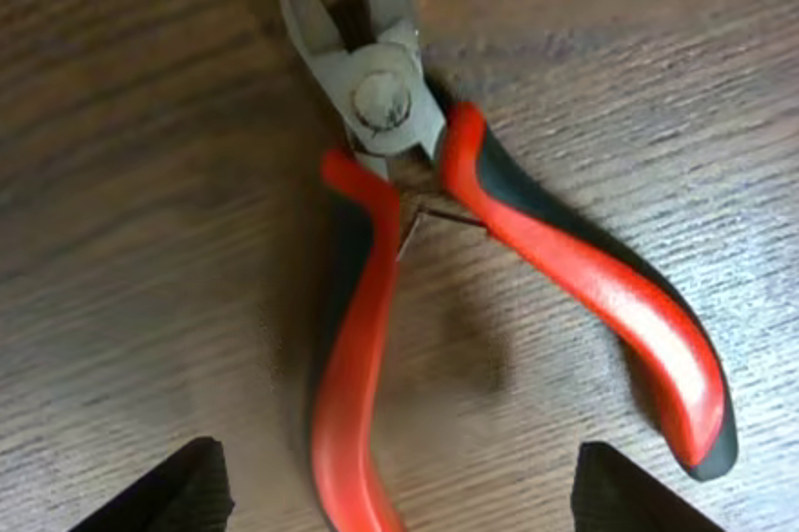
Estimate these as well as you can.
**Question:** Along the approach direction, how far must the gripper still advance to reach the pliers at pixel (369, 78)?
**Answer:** 0.5 in.

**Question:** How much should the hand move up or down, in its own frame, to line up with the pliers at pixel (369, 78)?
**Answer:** 2.3 in up.

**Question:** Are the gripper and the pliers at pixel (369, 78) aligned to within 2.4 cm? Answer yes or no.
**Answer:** No.

